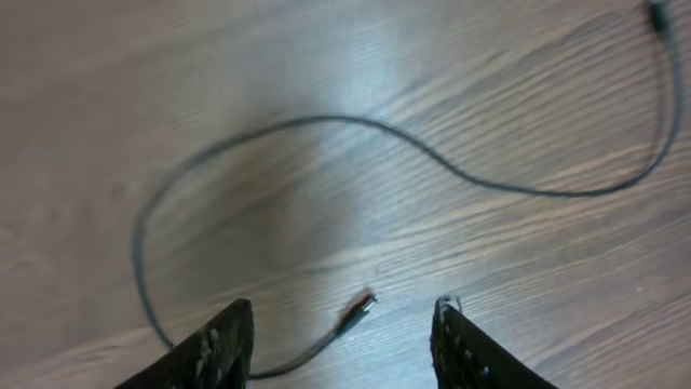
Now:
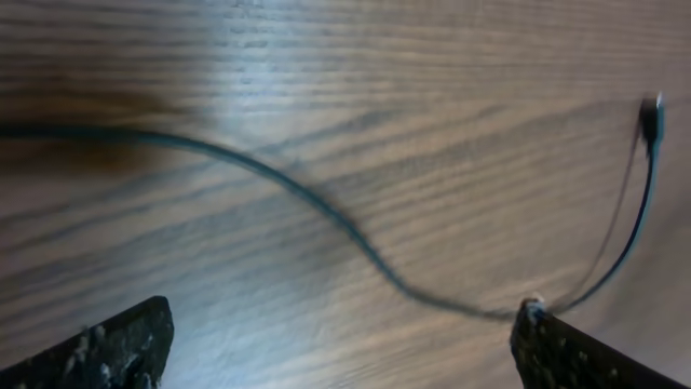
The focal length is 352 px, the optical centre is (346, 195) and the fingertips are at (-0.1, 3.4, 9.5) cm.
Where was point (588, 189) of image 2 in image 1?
[614, 84]
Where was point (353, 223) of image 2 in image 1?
[422, 142]
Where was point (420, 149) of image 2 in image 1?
[450, 93]
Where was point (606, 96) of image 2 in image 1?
[598, 12]
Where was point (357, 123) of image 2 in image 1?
[408, 90]
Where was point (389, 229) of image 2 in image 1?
[445, 142]
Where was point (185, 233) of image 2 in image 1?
[339, 161]
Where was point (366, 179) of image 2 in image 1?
[422, 117]
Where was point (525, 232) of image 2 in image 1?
[557, 129]
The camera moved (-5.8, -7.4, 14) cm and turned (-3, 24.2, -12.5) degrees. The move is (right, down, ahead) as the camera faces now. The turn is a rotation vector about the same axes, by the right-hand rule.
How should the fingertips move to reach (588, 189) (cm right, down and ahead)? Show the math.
Match in image 1: (614, 84)
Lens distortion: small
Corrected for the turn = (614, 84) rotated by (3, -24.2, 12.5) degrees = (445, 123)
Shift in x = 445 − 588 = -143 px
Pixels from centre = 445 − 346 = 99 px
Depth = (focal length × move right − pixels from centre × move ahead) / shift = (352 × (-5.8) − 99 × 14) / (-143) = (-2041.6 − 1386) / (-143) = -3427.6 / (-143) = 24.0 cm
Right of the camera ≈ 16.7 cm
Down from the camera ≈ -0.4 cm
Offset = (right, down, depth) − fingertips = (16.7, -0.4, 24.0) − (-0.1, 3.4, 9.5) = (16.8, -3.8, 14.5) cm
Would closing now pinch that exact spot? no
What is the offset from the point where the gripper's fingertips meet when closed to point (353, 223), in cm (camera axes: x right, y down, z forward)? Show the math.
Match in image 1: (422, 142)
Lens distortion: small
Corrected for the turn = (422, 142) rotated by (3, -24.2, 12.5) degrees = (284, 125)
Shift in y = 125 − 223 = -98 px
Pixels from centre = 125 − 195 = -70 px
Depth = (focal length × move down − pixels from centre × move ahead) / shift = (352 × (-7.4) − (-70) × 14) / (-98) = (-2604.8 − (-980)) / (-98) = -1624.8 / (-98) = 16.6 cm
Right of the camera = (x − centre x) × depth / focal length = (353 − 346) × 16.6 / 352 = 0.3 cm
Down from the camera = (y − centre y) × depth / focal length = (223 − 195) × 16.6 / 352 = 1.3 cm
Offset = (right, down, depth) − fingertips = (0.3, 1.3, 16.6) − (-0.1, 3.4, 9.5) = (0.4, -2.1, 7.1) cm
Would closing now pinch that exact spot? no
